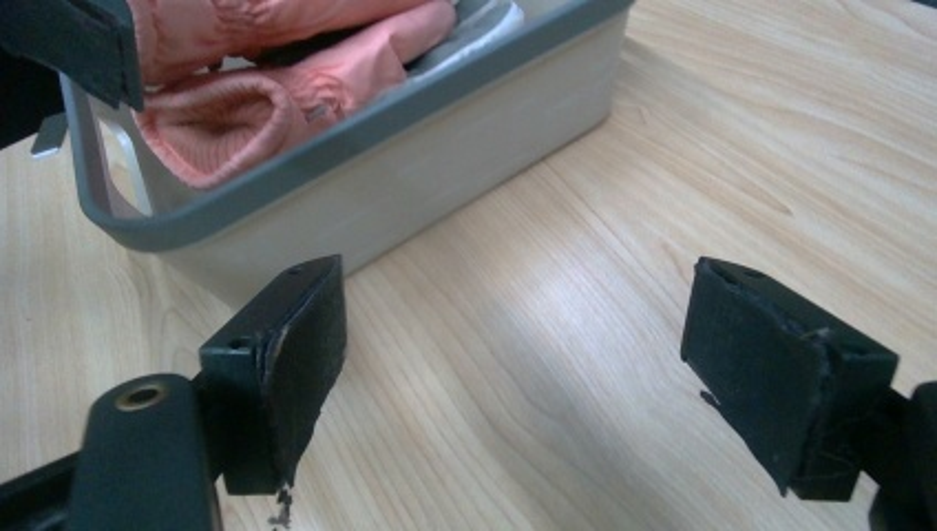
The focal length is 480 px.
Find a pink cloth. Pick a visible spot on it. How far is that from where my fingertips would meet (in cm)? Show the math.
Where the fingertips would meet: pixel (505, 293), depth ≈ 11.2 cm
Pink cloth: pixel (226, 118), depth ≈ 20.7 cm
Forward = object depth - fingertip depth = 20.7 - 11.2 = 9.5 cm
Right of the fingertips ≈ -11.4 cm
Down from the fingertips ≈ -7.0 cm
Straight-line distance = sqrt(forward^2 + right^2 + down^2) = sqrt(9.5^2 + (-11.4)^2 + (-7.0)^2) = 16.4 cm
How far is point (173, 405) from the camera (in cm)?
6.0
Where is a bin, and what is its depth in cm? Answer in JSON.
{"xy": [339, 198], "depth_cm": 20.5}
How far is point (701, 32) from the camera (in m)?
0.318
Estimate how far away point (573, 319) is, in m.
0.219
